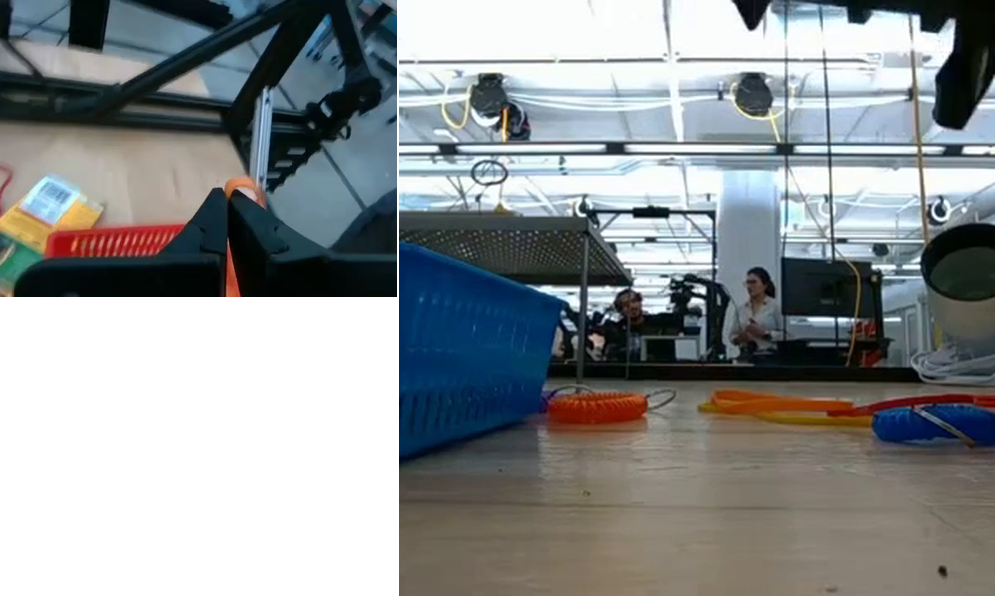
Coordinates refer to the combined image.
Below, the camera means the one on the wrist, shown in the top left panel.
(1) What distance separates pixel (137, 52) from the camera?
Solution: approx. 78 in
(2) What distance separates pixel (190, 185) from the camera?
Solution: approx. 14 in
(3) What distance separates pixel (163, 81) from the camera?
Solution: approx. 12 in
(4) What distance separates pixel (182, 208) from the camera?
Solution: approx. 13 in
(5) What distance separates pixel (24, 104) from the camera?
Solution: approx. 12 in
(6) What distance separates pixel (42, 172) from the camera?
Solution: approx. 11 in
